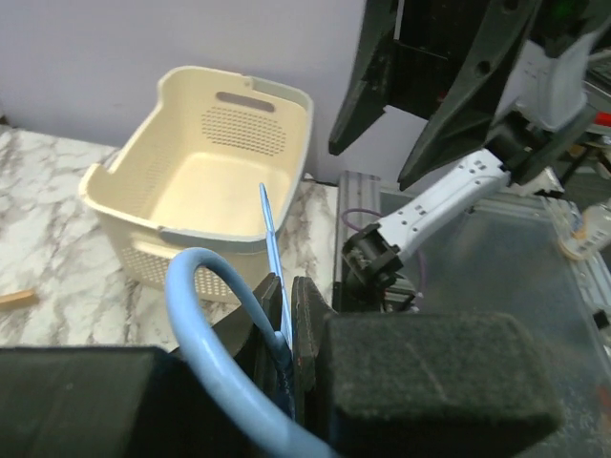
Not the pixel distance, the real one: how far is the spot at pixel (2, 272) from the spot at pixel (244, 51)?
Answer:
~54.0 cm
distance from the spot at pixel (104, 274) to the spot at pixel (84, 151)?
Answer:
~31.8 cm
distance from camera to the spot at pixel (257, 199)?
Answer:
~75.4 cm
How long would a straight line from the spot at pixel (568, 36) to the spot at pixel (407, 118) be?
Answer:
~44.3 cm
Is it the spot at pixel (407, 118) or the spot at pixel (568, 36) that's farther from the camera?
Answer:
the spot at pixel (407, 118)
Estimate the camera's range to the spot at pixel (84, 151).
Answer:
~77.1 cm
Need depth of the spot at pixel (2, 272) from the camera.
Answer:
~58.2 cm
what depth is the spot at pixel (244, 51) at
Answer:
~66.4 cm
